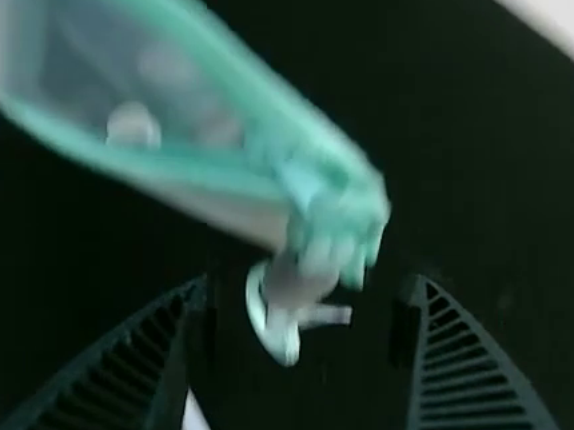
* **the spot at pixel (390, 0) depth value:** 427 millimeters
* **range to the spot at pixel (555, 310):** 381 millimeters
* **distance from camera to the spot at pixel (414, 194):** 387 millimeters
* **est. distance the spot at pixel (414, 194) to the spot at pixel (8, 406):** 263 millimeters
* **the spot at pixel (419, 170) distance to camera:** 393 millimeters
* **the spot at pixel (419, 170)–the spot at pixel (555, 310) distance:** 116 millimeters
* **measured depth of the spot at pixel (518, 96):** 419 millimeters
